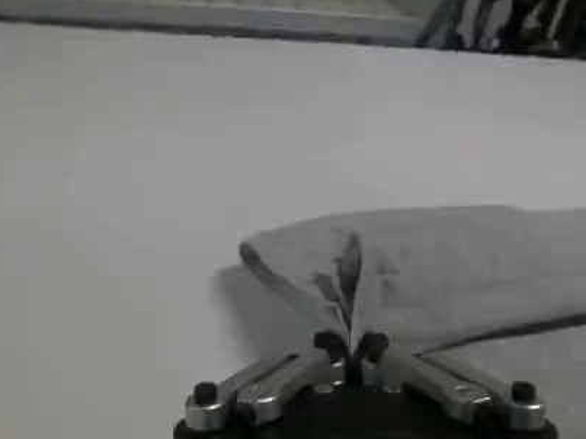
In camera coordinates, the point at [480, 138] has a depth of 15 in.
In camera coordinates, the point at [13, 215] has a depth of 11 in.
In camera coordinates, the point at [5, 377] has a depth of 8 in.
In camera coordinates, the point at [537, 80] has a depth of 19 in.
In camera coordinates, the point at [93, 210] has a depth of 11 in.
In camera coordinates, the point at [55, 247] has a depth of 10 in.
